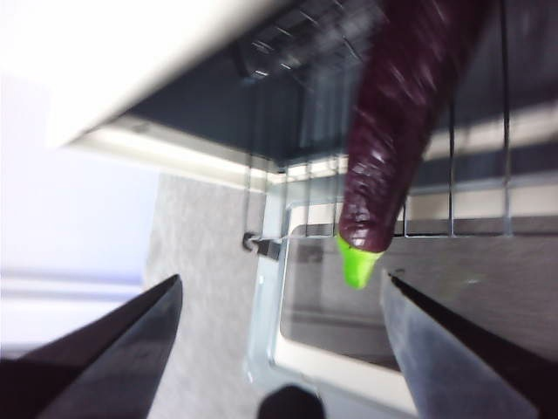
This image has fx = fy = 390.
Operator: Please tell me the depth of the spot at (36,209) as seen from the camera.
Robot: It's roughly 1.042m from the lens.
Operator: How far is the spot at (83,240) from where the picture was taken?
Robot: Around 1.121m.
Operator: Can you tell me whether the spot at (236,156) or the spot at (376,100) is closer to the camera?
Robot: Should be the spot at (376,100).
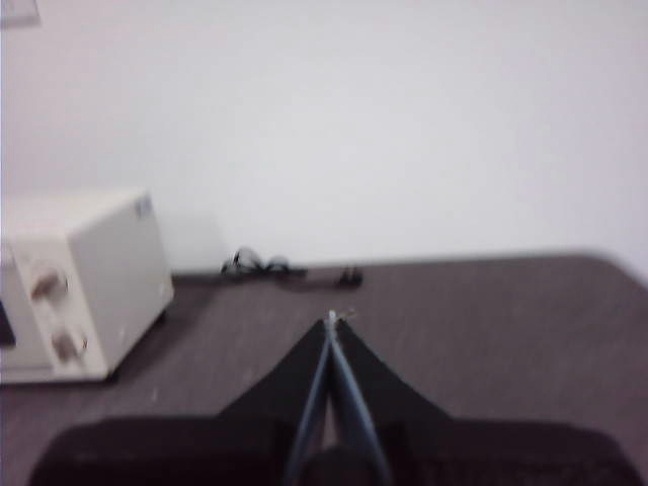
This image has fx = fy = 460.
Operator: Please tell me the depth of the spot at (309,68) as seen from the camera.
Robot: It's roughly 0.742m from the lens.
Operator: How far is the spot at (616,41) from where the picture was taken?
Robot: Around 0.716m.
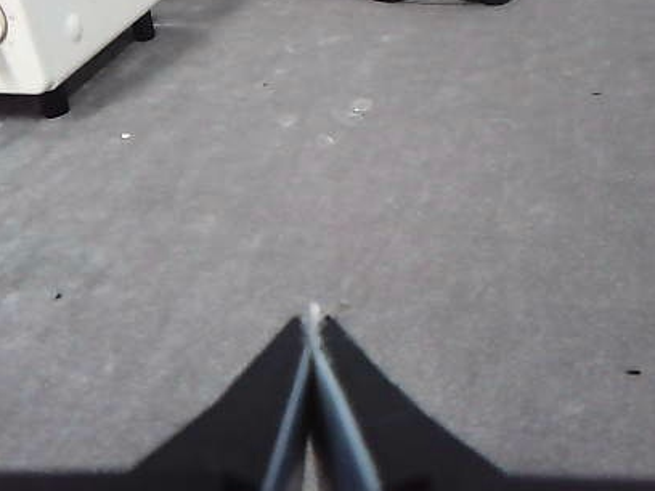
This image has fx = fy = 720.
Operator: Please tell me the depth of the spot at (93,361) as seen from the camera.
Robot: It's roughly 0.303m from the lens.
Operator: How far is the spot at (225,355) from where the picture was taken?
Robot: Around 0.301m.
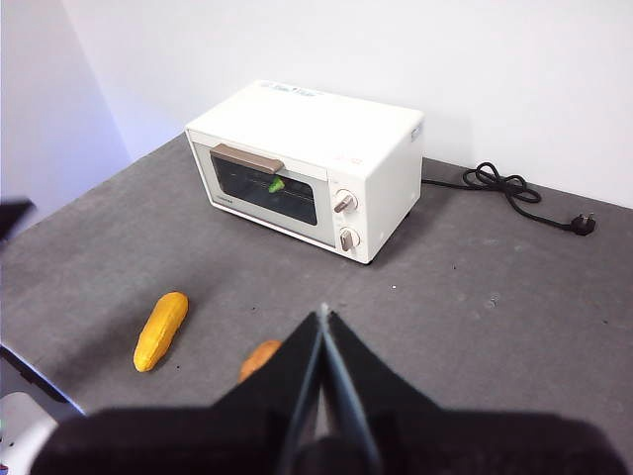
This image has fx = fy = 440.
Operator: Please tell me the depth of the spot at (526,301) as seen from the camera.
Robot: It's roughly 0.682m from the lens.
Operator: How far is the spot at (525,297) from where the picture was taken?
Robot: Around 0.689m.
